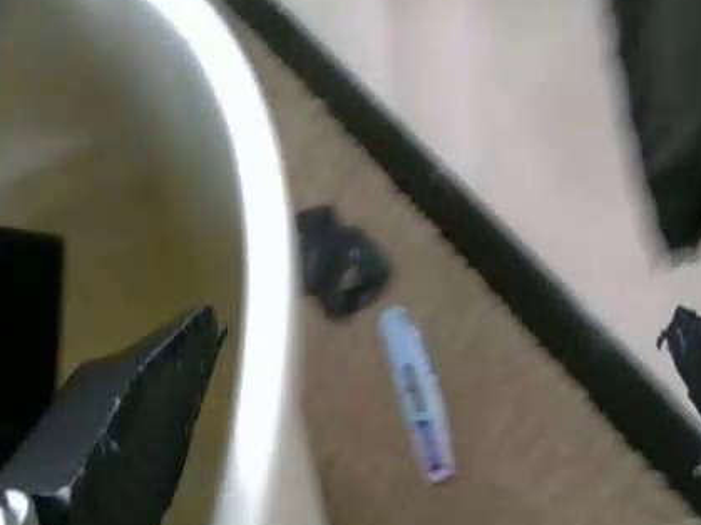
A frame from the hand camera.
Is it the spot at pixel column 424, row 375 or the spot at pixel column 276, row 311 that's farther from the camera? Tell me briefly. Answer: The spot at pixel column 424, row 375 is farther.
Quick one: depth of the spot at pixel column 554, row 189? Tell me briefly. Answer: 12.7 inches.
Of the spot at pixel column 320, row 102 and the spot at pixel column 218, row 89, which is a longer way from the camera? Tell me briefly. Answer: The spot at pixel column 320, row 102 is deeper.
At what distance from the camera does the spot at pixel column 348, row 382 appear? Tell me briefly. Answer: Roughly 16.1 inches from the viewpoint.
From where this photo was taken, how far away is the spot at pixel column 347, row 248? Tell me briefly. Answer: I'd say 18.0 inches.
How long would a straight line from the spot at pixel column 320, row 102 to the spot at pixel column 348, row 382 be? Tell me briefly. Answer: I get 8.5 inches.
